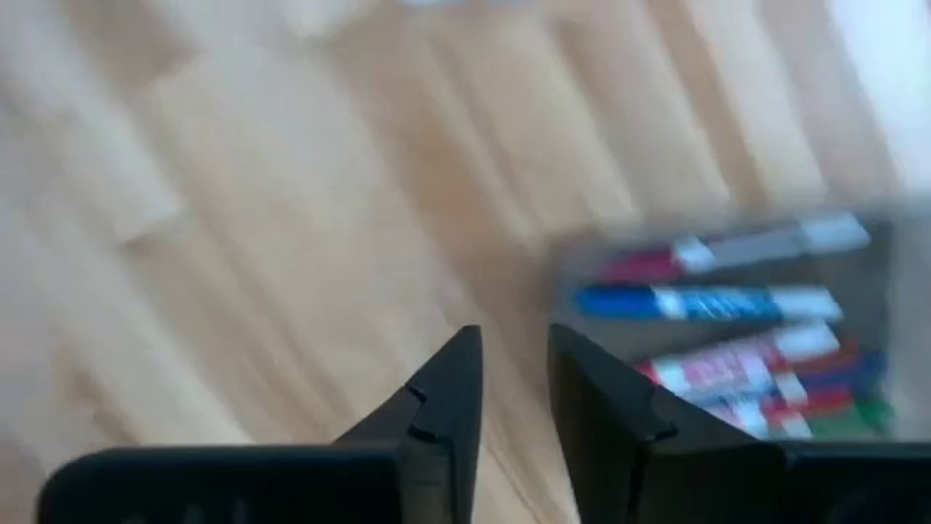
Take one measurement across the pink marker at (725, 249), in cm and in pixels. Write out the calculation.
True size ≈ 13.1 cm
Edge pixels: (605, 269), (863, 228)
Apparent size = √((863 − 605)² + (269 − 228)²) = 261 px
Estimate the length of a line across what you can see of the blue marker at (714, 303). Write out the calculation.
True size ≈ 13.4 cm
Edge pixels: (576, 302), (837, 304)
Apparent size = √((837 − 576)² + (304 − 302)²) = 261 px
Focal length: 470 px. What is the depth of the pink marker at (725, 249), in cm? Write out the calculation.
Distance from the camera = focal length × true size ÷ apparent size = 470 × 13.1 ÷ 261 = 23.6 cm
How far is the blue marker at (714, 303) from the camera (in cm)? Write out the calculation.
Distance from the camera = focal length × true size ÷ apparent size = 470 × 13.4 ÷ 261 = 24.1 cm
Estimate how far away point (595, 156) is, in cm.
21.7
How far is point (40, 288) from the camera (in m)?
0.213
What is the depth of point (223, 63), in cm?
19.9
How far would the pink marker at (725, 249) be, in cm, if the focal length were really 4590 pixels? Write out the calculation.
Distance from the camera = focal length × true size ÷ apparent size = 4590 × 13.1 ÷ 261 = 230.4 cm
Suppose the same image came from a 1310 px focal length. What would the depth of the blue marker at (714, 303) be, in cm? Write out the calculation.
Distance from the camera = focal length × true size ÷ apparent size = 1310 × 13.4 ÷ 261 = 67.3 cm
